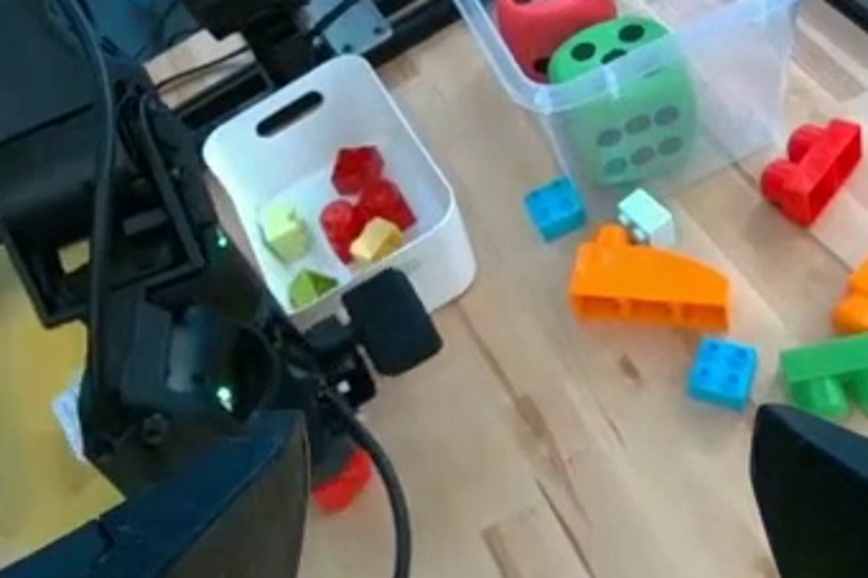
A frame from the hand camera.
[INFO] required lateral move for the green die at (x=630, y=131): Right
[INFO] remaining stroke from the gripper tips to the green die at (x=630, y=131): 0.408 m
